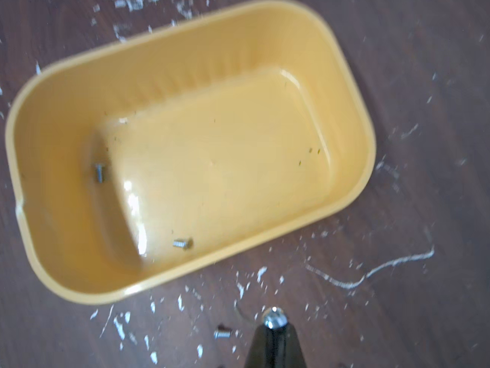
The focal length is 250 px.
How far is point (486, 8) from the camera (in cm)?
28.4
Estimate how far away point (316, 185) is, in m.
0.243
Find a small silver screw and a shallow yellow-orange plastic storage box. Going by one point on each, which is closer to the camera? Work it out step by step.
Small silver screw: at (185, 244), depth ≈ 22.7 cm
Shallow yellow-orange plastic storage box: at (217, 112), depth ≈ 25.1 cm
Comparison: 22.7 < 25.1
Answer: small silver screw
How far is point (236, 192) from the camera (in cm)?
23.8
